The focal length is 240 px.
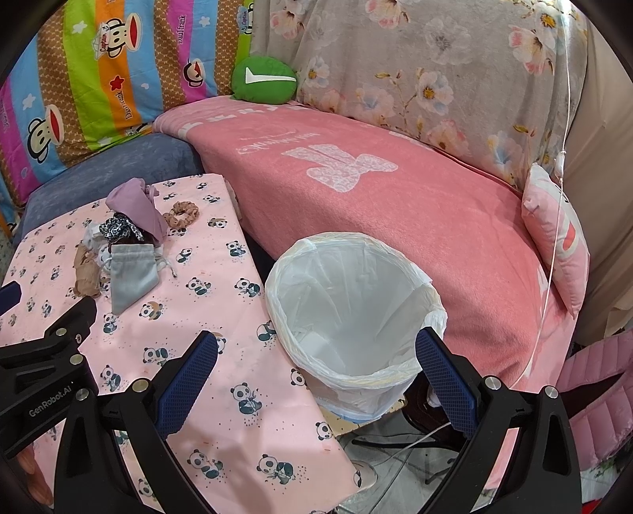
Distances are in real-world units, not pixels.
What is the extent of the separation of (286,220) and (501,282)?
448 millimetres

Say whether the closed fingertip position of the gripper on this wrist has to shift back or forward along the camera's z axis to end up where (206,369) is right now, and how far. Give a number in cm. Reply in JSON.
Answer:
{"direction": "back", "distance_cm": 3.4}

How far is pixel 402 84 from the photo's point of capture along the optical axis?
0.721 metres

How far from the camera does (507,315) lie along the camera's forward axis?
30.4cm

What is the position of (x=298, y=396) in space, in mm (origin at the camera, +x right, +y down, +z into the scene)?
(-20, 136, 231)

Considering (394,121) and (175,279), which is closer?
(175,279)

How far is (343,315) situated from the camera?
0.503 meters

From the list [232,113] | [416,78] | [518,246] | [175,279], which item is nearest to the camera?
[175,279]

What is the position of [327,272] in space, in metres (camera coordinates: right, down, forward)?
(0.017, 0.011, 0.433)

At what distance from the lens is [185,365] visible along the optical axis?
0.257 feet

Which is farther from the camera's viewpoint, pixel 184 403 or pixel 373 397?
pixel 373 397

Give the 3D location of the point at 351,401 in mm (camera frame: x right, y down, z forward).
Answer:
(41, 168, 270)

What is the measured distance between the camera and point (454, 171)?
67.1 cm

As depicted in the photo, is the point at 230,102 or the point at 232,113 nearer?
the point at 232,113

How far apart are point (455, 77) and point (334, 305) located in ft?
2.883

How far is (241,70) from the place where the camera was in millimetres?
908

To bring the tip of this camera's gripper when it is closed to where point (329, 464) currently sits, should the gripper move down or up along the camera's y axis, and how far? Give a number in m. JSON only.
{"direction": "down", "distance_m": 0.158}

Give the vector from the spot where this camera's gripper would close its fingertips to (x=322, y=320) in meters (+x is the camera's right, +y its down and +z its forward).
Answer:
(0.008, 0.076, 0.376)

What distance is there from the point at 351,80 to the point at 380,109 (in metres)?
0.193

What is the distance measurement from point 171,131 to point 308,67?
70.6 centimetres

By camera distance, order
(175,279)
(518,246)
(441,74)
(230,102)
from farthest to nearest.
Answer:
1. (230,102)
2. (441,74)
3. (518,246)
4. (175,279)

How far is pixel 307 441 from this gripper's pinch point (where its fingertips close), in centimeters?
15.3

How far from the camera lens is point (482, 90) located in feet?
1.756

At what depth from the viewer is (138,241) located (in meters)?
0.272

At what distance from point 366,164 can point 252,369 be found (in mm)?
531

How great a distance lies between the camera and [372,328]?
1.562 ft

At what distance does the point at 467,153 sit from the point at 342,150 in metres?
0.522
